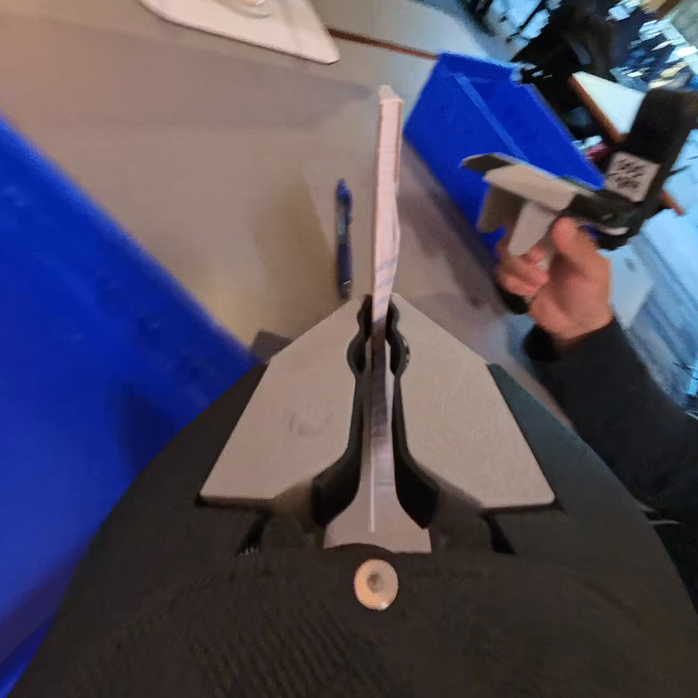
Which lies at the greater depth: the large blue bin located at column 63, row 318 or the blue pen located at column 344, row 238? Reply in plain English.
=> That's the blue pen.
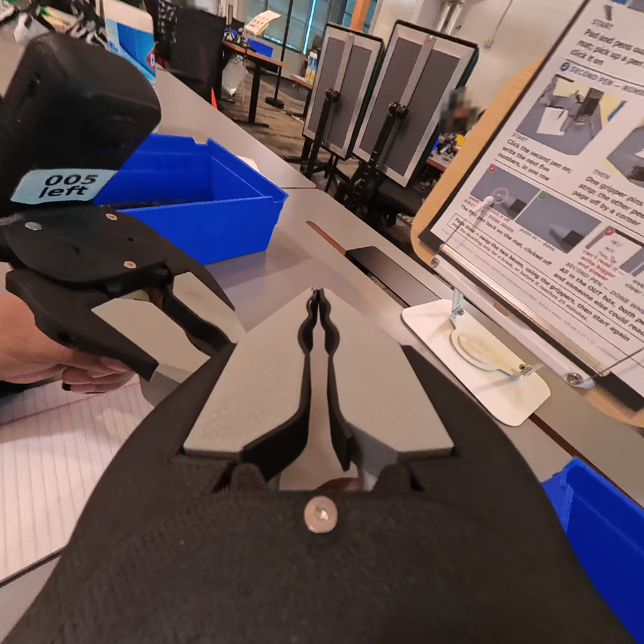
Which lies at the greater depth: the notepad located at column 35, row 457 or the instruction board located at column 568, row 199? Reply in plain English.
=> That's the instruction board.
